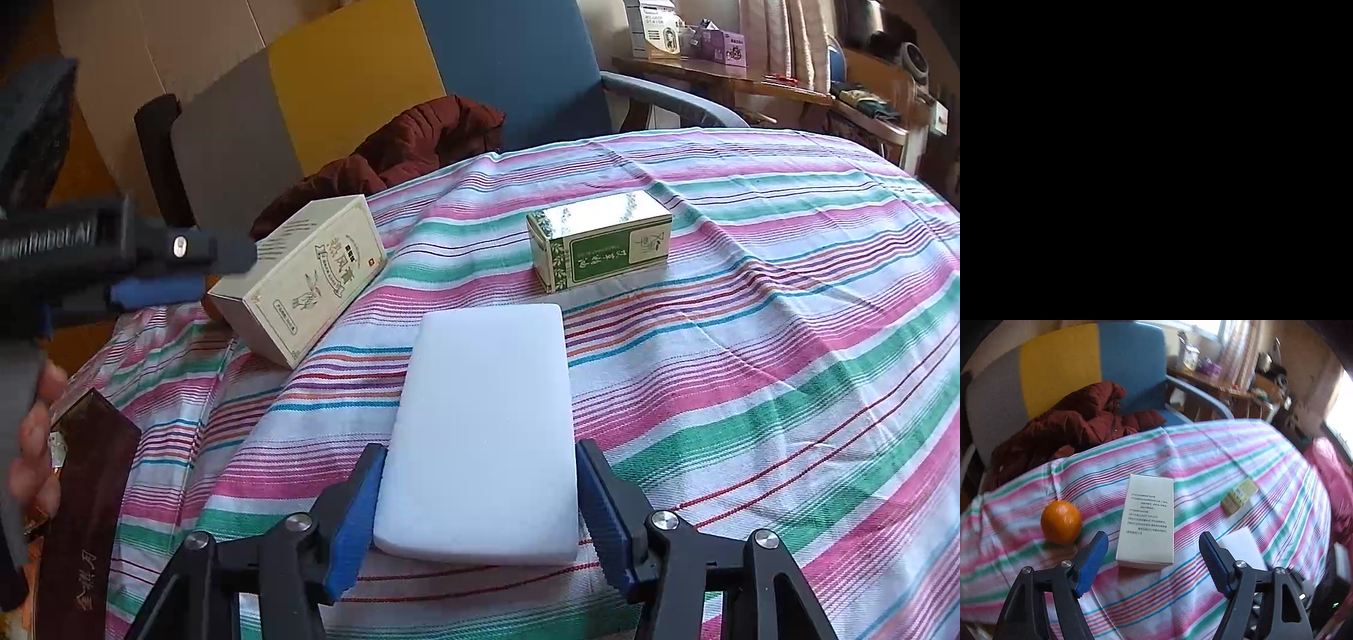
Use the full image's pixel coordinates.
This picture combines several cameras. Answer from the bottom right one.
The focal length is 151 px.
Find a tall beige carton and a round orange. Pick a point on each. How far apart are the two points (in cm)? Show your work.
Tall beige carton: at (1146, 520), depth ≈ 13.5 cm
Round orange: at (1061, 522), depth ≈ 13.8 cm
Difference across the image ≈ 9.2 cm
Depth difference = 13.8 − 13.5 = 0.3 cm
Straight-line distance = √(difference across the image² + depth difference²) = √(9.2² + 0.3²) = 9.2 cm
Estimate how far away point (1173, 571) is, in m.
0.154
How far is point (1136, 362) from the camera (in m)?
0.535
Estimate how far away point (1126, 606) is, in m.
0.127
